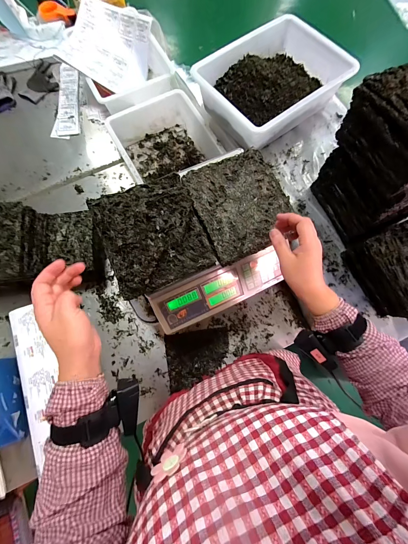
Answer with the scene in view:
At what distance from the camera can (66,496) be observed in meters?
0.28

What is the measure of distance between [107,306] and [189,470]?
567mm

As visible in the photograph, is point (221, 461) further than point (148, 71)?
No

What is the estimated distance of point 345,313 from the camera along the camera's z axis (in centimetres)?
36.9

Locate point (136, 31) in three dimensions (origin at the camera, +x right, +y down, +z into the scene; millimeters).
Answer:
(-239, -849, 877)

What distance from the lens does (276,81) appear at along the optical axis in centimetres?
65.4

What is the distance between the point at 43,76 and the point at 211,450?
1309 millimetres

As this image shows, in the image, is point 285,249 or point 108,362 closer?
point 285,249

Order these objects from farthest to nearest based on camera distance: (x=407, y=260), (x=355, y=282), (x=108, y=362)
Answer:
(x=108, y=362) → (x=355, y=282) → (x=407, y=260)

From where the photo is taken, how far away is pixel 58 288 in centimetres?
35.7

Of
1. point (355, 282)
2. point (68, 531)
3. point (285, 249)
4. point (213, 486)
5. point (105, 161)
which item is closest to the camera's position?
point (213, 486)

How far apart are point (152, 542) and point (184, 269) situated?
0.33 metres

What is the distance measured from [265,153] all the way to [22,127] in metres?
0.88

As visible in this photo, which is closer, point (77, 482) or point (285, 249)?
point (77, 482)

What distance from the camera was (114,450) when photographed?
316 millimetres

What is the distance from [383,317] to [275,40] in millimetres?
823

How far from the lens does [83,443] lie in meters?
0.30

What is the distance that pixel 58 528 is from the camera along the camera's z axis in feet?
0.88

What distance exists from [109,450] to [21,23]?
1.48 metres

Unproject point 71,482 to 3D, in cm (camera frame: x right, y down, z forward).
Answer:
(-15.0, 23.9, 28.2)

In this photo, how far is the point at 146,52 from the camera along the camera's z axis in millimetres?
898

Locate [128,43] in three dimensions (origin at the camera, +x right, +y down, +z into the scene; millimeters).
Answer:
(-272, -817, 891)

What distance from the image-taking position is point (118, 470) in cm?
31.8
